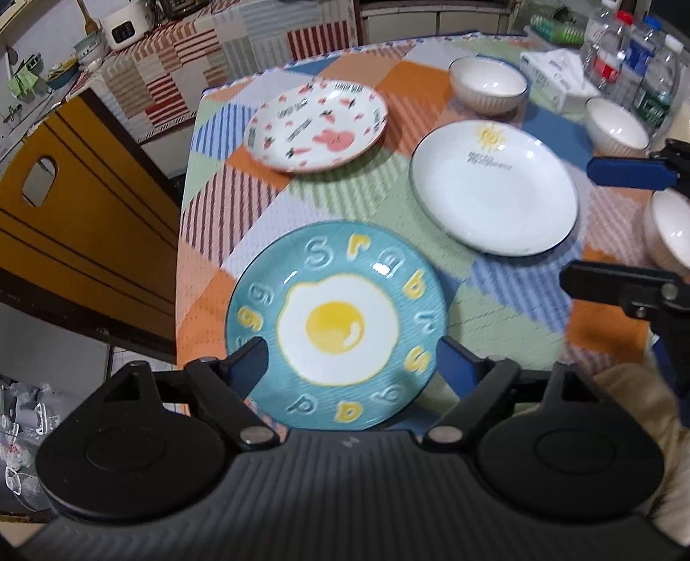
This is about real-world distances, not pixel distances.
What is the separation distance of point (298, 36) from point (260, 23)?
0.173 metres

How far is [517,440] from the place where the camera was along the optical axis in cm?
5.1

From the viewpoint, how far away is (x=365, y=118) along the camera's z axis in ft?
1.384

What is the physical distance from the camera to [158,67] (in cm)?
97.2

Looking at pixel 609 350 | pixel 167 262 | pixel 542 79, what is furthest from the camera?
pixel 167 262

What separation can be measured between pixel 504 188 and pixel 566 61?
0.327 meters

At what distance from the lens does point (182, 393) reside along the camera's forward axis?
8.1 cm

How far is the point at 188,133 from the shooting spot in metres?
1.305

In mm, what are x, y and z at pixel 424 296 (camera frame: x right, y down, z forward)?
(68, 27, 285)

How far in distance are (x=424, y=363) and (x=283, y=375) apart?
0.126 metres

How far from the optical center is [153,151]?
4.303 ft

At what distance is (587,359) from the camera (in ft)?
0.813

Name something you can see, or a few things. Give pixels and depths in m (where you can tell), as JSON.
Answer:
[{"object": "white plate", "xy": [494, 186], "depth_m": 0.346}, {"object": "egg plate", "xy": [337, 324], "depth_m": 0.298}, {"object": "rabbit plate", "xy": [317, 125], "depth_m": 0.432}, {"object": "counter", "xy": [358, 199], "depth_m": 0.371}, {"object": "bottles", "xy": [630, 56]}]

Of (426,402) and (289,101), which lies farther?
(289,101)

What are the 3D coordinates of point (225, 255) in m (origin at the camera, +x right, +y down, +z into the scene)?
(-0.145, -0.012, 0.359)

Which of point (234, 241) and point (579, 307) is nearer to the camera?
point (579, 307)

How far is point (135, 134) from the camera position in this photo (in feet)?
3.920

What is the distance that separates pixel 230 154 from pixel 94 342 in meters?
1.301
